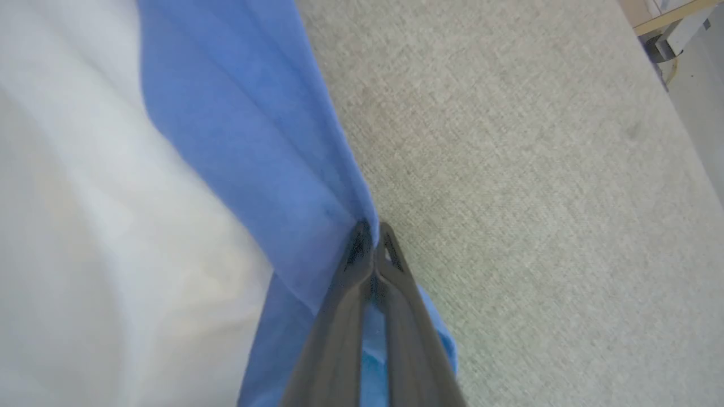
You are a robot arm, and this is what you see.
please estimate depth for the spot at pixel (510, 103)
Measure in inches. Round it.

Around 4 in

How far does the spot at pixel (634, 340) lie from the point of view of this shot? Measure in inches. Round it.

Around 5 in

Is distance camera to the spot at pixel (569, 103) smaller than 7 in?

Yes

Depth reading at the spot at pixel (613, 105)? Measure in inches. Round it.

Around 4 in

Estimate the distance from the camera to the spot at pixel (610, 332). Measure in inches. Round it.

Around 5 in

What's the z-distance of the spot at pixel (623, 281) from the camera? Measure in inches. Round it.

Around 5 in

How far is it from the spot at pixel (510, 103) over to the spot at pixel (610, 332)? Measure in inches. Round it.

Around 4 in

How far off is the spot at pixel (665, 216) from whoever took this picture? Measure in inches. Round it.

Around 5 in

